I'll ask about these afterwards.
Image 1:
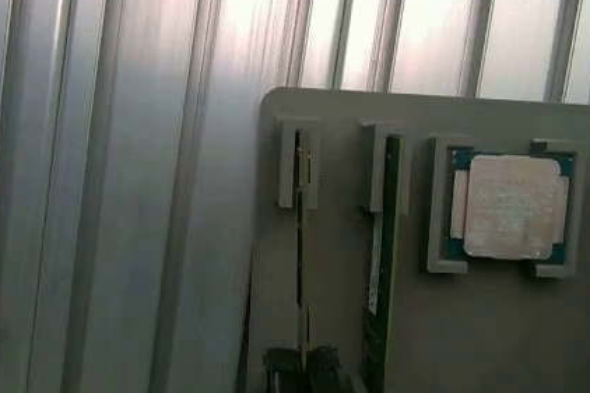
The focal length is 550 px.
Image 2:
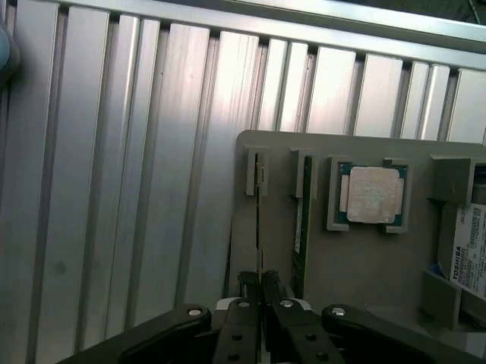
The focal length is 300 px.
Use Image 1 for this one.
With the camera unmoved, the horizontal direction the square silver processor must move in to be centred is left.
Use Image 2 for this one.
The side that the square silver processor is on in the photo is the right.
